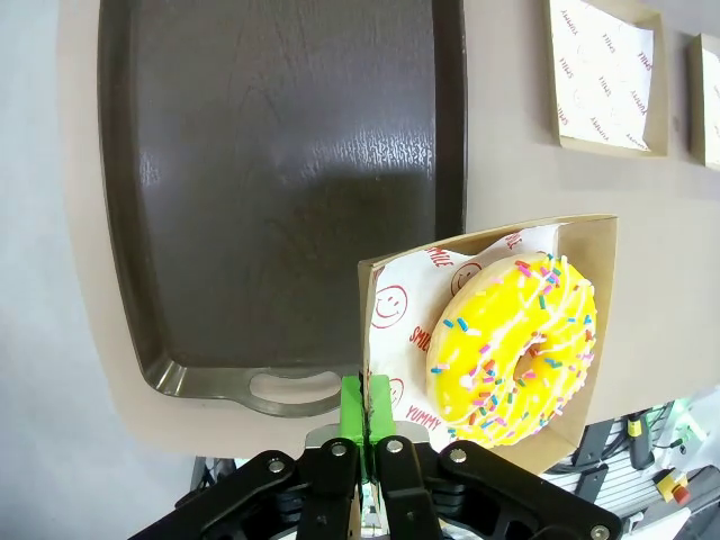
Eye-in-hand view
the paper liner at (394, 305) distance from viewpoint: 152 millimetres
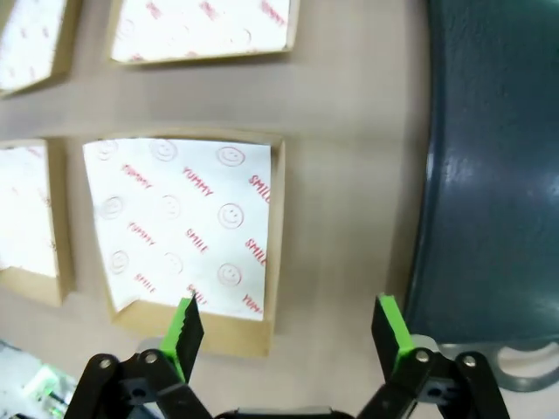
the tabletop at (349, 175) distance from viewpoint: 199 millimetres
